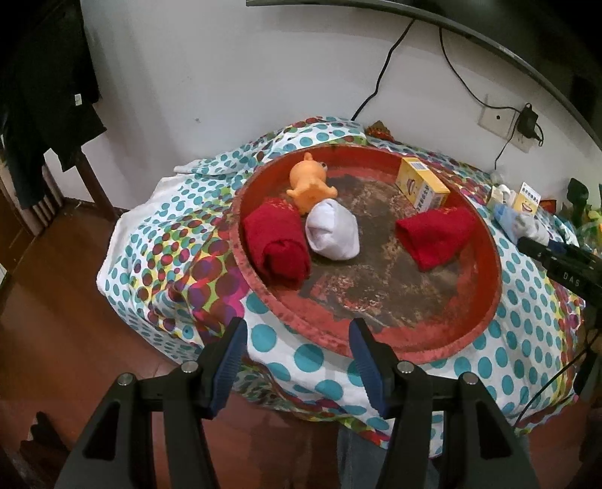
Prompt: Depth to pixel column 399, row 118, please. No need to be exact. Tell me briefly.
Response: Roughly 0.41 meters.

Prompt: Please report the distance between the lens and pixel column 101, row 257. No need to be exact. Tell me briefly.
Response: Roughly 0.98 meters.

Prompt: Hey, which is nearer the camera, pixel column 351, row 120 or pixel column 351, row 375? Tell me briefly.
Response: Pixel column 351, row 375 is nearer.

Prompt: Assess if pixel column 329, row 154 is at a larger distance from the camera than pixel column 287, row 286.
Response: Yes

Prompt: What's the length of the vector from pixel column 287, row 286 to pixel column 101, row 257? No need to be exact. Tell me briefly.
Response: Around 1.36 meters, point to point.

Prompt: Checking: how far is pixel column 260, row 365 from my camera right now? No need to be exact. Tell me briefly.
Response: I'd estimate 0.20 meters.

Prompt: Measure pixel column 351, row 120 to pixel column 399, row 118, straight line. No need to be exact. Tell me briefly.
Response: Somewhere around 0.11 meters.

